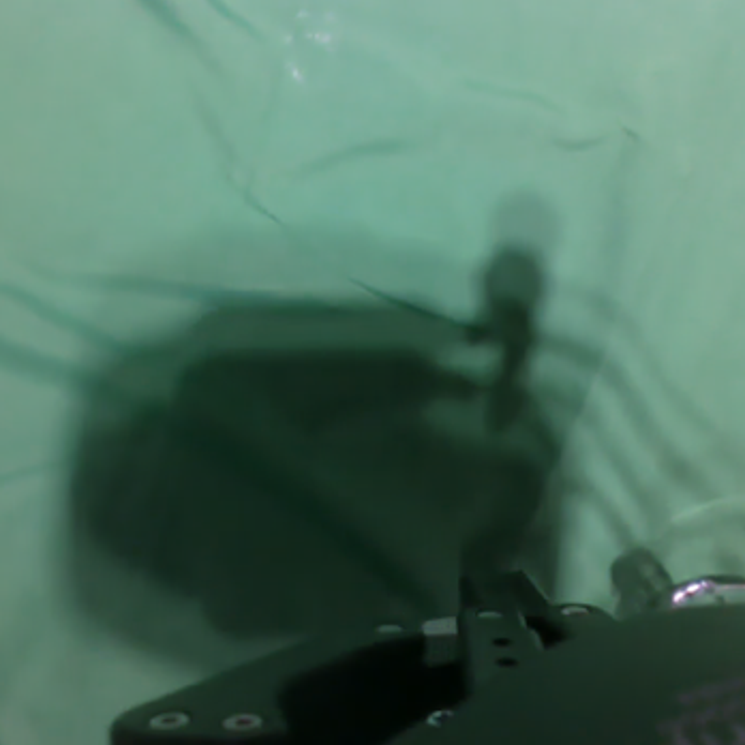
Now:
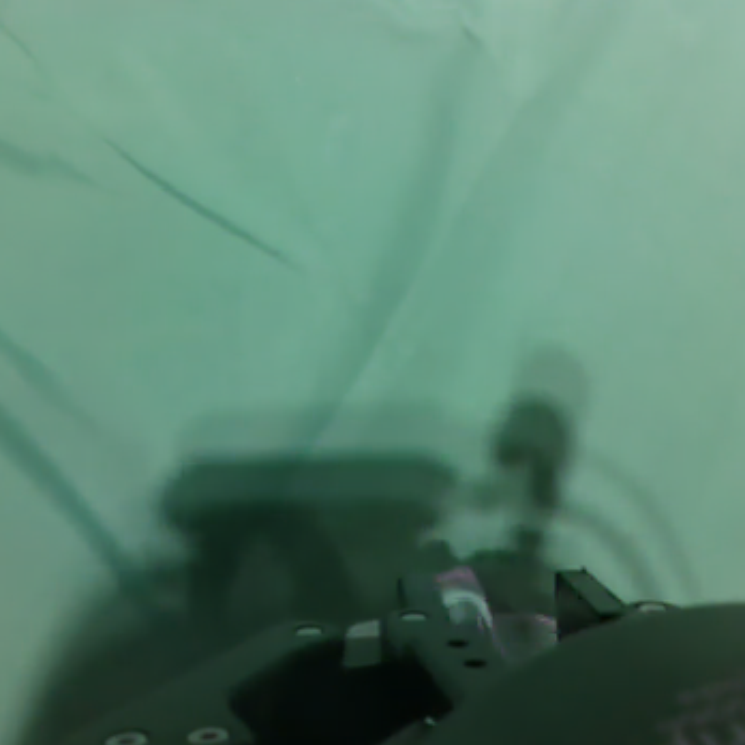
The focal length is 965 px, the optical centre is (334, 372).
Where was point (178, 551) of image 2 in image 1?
[452, 575]
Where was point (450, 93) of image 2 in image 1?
[619, 184]
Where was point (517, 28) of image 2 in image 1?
[668, 120]
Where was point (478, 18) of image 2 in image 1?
[635, 118]
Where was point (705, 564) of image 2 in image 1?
out of view
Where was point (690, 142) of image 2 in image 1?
out of view
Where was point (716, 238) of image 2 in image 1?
out of view
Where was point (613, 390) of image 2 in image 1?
out of view
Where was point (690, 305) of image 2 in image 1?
out of view
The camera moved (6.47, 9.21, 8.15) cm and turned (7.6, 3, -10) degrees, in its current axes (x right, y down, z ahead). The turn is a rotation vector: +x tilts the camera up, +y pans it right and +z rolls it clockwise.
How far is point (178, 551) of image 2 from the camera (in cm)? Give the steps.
Same point in image 1: (452, 575)
Lens distortion: small
Corrected for the turn = (452, 575) rotated by (-7.6, -3, 10) degrees = (355, 725)
Shift in x = 355 - 178 = 177 px
Pixels from centre = 355 - 334 = 21 px
Depth = (focal length * move right - pixels from centre * move ahead) / shift = (965 * 6.47 - 21 * 8.15) / 177 = (6243.55 - 171.15) / 177 = 6072.4 / 177 = 34.3 cm
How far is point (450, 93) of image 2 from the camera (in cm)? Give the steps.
Same point in image 1: (619, 184)
Lens distortion: small
Corrected for the turn = (619, 184) rotated by (-7.6, -3, 10) degrees = (578, 362)
Shift in y = 362 - 93 = 269 px
Pixels from centre = 362 - 372 = -10 px
Depth = (focal length * move down - pixels from centre * move ahead) / shift = (965 * 9.21 - (-10) * 8.15) / 269 = (8887.65 - (-81.5)) / 269 = 8969.15 / 269 = 33.3 cm
